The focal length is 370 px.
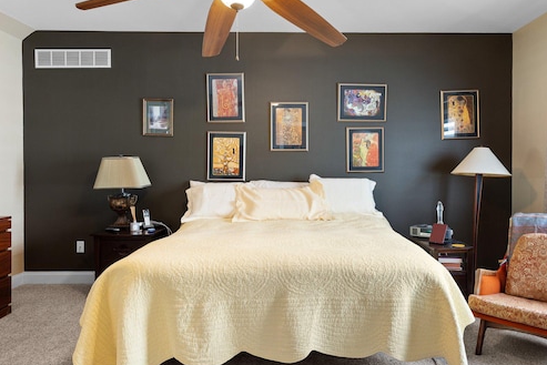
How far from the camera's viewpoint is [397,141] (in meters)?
3.90

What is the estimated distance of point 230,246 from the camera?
7.54 feet

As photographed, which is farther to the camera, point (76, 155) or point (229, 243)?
point (76, 155)

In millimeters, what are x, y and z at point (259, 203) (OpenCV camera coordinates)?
(-122, 187, 3362)

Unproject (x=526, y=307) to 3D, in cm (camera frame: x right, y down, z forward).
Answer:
(154, 76, 218)

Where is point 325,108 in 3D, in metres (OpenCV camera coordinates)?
(0.56, -0.80, 3.94)

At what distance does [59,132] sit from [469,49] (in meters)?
4.47

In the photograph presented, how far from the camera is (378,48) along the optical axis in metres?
3.88

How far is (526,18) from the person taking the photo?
3.38 m

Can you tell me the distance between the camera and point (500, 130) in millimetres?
3802

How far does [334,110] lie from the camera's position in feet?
12.9

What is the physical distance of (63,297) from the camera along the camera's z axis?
371cm

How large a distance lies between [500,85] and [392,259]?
2.87m

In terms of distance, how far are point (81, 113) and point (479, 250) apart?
4499mm

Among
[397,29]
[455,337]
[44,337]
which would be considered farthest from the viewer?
[397,29]

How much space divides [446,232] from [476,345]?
1.07 m

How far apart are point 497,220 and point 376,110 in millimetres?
1754

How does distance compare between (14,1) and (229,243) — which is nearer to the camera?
(229,243)

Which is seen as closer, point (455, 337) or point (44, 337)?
point (455, 337)

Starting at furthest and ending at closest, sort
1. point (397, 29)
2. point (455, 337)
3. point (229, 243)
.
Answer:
point (397, 29) → point (229, 243) → point (455, 337)

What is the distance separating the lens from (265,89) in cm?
397

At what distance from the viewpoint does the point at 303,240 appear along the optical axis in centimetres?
243

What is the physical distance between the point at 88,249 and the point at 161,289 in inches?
97.9
